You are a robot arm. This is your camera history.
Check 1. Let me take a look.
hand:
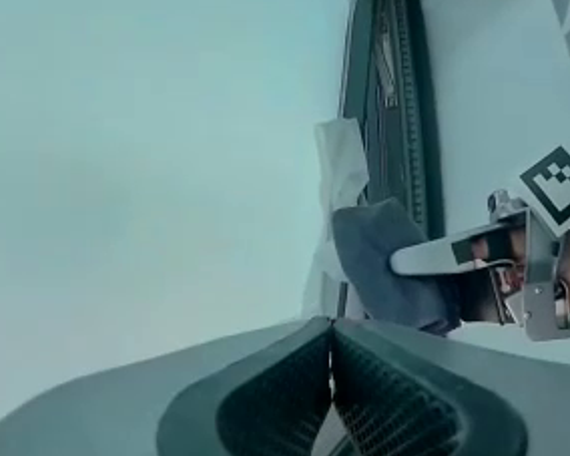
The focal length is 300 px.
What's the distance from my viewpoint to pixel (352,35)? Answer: 510 mm
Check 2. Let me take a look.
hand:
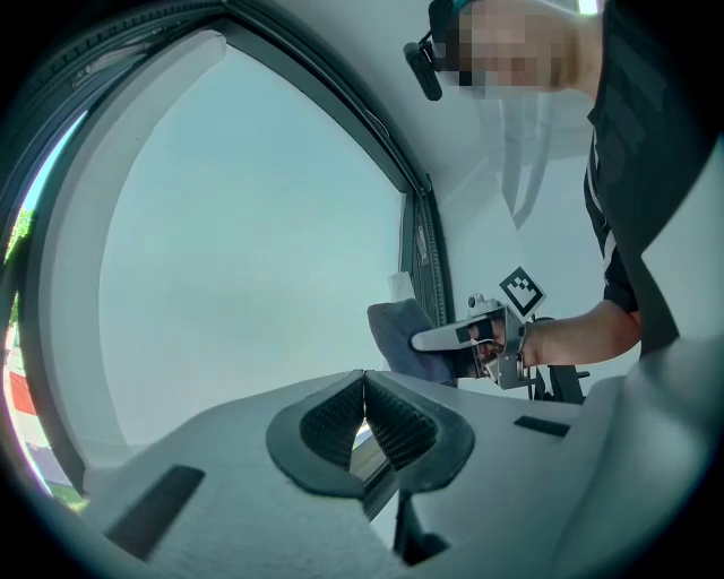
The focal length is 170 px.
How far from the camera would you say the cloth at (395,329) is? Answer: 229 mm
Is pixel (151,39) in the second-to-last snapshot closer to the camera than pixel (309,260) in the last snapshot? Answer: yep
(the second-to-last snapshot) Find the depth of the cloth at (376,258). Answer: 278 mm
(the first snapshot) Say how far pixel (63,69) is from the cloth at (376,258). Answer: 318 mm
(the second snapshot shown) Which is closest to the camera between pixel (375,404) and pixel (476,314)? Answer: pixel (375,404)
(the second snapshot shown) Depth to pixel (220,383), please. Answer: 188 mm
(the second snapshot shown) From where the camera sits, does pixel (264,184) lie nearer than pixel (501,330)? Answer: nope
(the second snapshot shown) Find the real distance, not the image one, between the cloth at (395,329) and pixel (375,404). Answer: 146 mm
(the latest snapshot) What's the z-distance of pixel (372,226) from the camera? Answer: 498 mm
